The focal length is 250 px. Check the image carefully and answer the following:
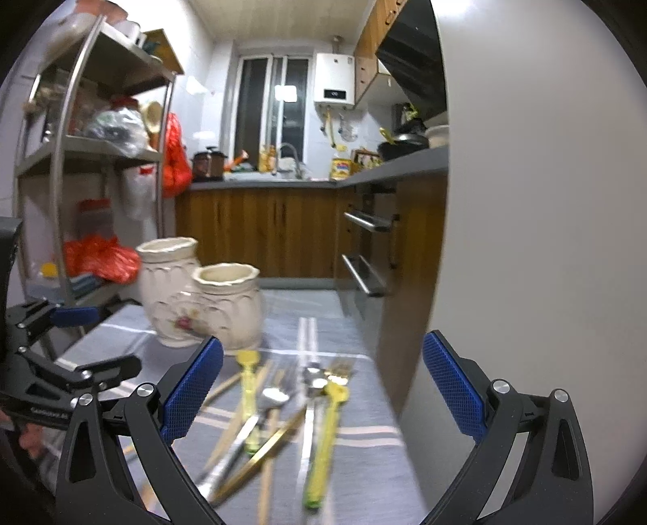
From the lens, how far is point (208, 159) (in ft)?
5.243

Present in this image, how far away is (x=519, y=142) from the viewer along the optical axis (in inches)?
4.56

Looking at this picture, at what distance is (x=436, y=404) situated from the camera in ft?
0.731

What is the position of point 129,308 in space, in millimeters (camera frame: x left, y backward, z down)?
(362, -355, 77)

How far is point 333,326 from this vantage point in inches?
14.19

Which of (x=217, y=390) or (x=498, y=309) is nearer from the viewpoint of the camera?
(x=498, y=309)

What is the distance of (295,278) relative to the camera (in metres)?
1.801

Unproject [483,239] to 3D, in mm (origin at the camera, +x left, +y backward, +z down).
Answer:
(-129, -171, -22)

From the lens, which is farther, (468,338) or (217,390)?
(217,390)

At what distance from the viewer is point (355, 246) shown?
1157 millimetres

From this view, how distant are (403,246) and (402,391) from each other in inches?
14.43

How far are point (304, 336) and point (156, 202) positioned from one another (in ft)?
2.924

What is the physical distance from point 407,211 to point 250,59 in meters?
2.577

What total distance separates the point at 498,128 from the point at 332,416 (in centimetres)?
27.4

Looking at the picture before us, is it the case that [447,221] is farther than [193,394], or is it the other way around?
[447,221]

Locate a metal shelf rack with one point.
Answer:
[81, 162]

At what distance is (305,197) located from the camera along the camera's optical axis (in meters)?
1.642

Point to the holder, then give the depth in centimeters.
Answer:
[202, 299], 25.5 centimeters

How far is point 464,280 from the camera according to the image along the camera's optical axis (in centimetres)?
19.9
